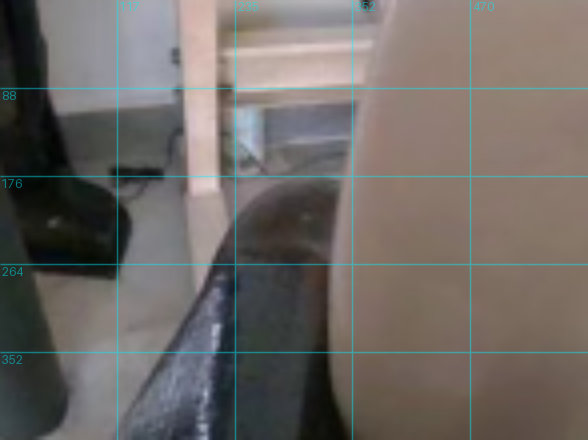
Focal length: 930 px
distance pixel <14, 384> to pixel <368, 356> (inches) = 35.2
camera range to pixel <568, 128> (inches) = 2.9
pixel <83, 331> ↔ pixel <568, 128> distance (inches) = 40.3
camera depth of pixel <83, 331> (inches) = 41.5
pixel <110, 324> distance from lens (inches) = 41.8
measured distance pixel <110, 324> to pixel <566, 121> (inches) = 40.3
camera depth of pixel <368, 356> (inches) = 2.4
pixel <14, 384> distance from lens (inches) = 35.4
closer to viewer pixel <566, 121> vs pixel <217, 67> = pixel <566, 121>
